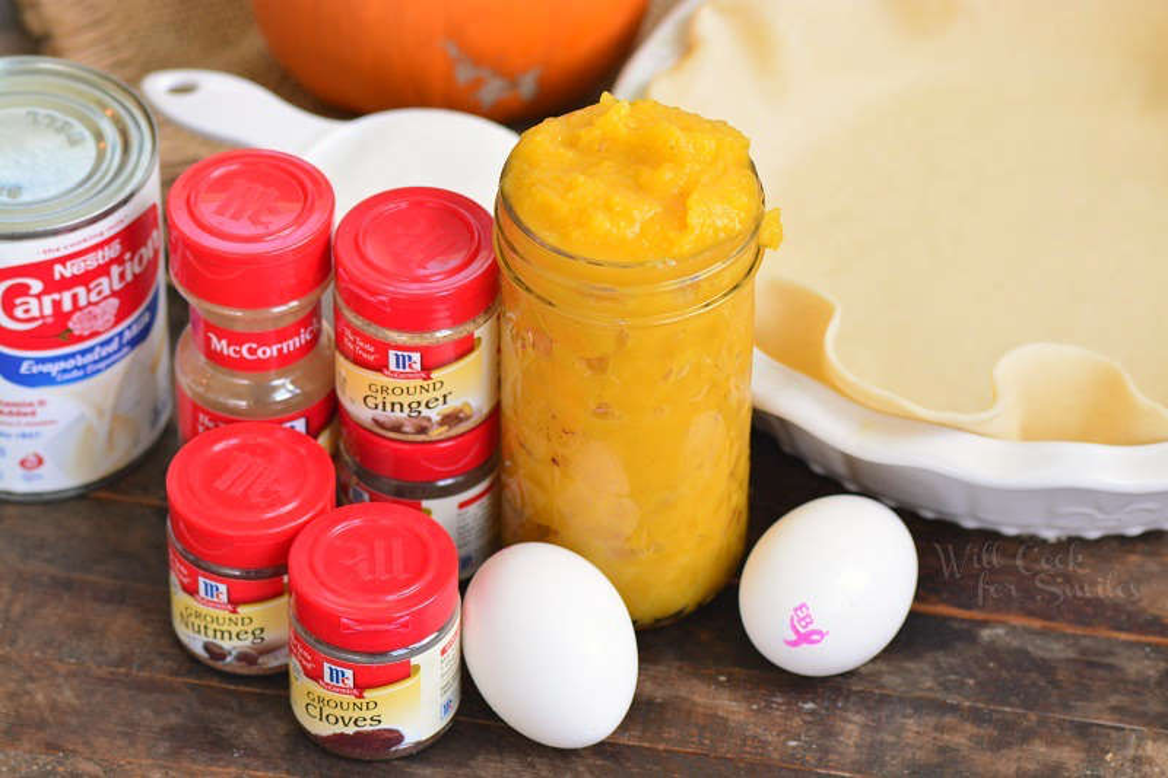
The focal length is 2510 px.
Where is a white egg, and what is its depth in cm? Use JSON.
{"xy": [549, 645], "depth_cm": 68.6}
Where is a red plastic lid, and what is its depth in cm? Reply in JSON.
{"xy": [374, 577], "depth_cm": 68.8}
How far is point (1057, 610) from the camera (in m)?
0.764
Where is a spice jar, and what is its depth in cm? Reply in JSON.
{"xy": [251, 291], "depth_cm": 71.1}
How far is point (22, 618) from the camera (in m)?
0.751
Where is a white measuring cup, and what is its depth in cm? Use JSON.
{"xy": [340, 140], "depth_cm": 82.2}
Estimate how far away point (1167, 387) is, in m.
0.776
